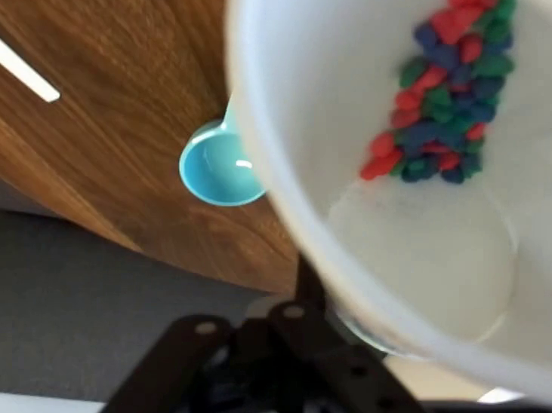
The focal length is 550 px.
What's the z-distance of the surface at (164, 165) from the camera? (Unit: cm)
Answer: roughly 41.7 centimetres
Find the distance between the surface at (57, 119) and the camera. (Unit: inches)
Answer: roughly 15.2 inches
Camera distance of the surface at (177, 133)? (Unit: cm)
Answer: roughly 39.3 centimetres
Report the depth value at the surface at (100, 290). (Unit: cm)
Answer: roughly 143.1 centimetres
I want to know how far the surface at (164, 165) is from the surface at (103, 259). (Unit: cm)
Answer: roughly 114.0 centimetres
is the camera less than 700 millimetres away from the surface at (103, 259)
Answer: no
